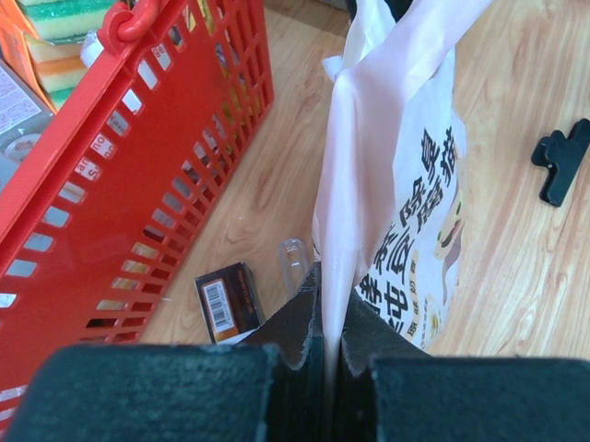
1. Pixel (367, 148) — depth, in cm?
10.9 cm
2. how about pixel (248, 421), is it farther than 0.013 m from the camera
yes
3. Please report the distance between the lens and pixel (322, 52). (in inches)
18.5 in
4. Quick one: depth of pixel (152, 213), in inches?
12.5 in
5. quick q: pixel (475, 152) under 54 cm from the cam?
yes
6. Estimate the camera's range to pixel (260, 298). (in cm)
39.8 cm
